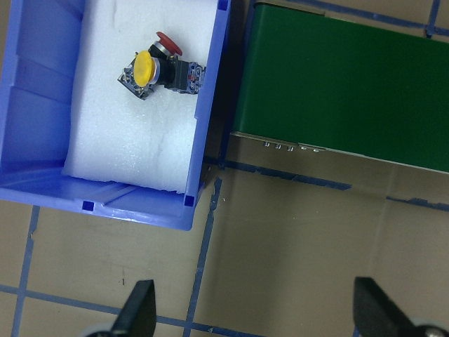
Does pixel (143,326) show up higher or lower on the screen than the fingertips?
In the camera image, pixel (143,326) appears lower than the fingertips.

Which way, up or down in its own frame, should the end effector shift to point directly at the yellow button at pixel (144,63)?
Move up.

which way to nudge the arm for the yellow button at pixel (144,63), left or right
The answer is left.

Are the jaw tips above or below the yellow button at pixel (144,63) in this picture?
In the picture, the jaw tips are below the yellow button at pixel (144,63).

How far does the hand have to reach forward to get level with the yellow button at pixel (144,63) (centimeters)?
22 cm in the pointing direction.

